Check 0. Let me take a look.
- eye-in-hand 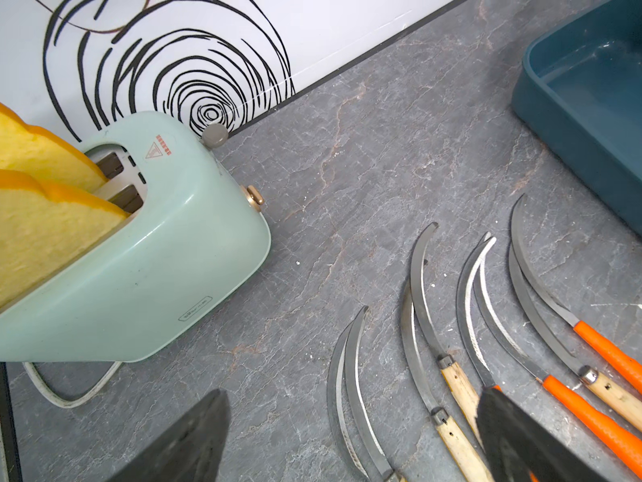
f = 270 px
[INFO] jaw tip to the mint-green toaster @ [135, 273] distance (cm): 21.5
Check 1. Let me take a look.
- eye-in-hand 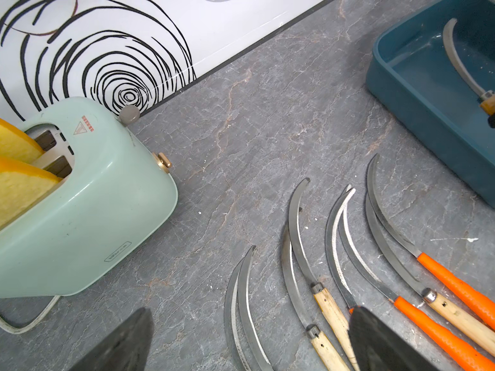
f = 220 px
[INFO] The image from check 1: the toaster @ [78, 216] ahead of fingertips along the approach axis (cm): 12.4
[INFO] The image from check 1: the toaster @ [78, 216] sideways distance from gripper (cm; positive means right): -17.6
